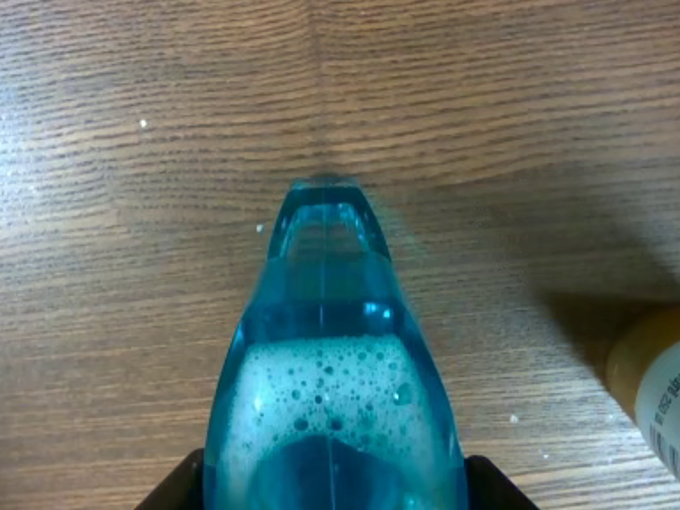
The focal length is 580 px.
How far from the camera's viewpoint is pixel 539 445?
0.221 metres

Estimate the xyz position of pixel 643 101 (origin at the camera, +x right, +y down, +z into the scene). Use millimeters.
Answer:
(100, -50, 186)

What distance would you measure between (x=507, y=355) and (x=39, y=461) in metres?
0.188

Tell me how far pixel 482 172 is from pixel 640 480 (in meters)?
0.143

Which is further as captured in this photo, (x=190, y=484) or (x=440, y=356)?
(x=440, y=356)

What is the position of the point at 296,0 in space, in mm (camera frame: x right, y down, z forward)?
(-13, -79, 181)

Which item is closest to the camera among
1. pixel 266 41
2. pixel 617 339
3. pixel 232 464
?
pixel 232 464

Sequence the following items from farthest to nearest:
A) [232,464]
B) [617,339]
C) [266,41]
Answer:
[617,339], [266,41], [232,464]

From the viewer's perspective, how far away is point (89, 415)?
0.728 ft

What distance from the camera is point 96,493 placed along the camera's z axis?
23.2 cm

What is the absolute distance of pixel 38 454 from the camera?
22.7cm

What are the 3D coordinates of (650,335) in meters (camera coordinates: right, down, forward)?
(0.108, 0.028, 0.196)

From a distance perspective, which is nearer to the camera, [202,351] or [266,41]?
[266,41]

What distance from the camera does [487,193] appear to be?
0.196 m

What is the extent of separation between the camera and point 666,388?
17.7 cm

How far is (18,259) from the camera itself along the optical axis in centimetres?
20.6

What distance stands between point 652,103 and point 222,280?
0.157 metres

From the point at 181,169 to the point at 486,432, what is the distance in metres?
0.150

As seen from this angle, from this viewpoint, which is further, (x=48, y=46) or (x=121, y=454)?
(x=121, y=454)

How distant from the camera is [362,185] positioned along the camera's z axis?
0.196 meters

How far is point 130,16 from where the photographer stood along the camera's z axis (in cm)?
18.3

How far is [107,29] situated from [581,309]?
187 millimetres

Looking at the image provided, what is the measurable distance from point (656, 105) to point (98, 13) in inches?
7.17
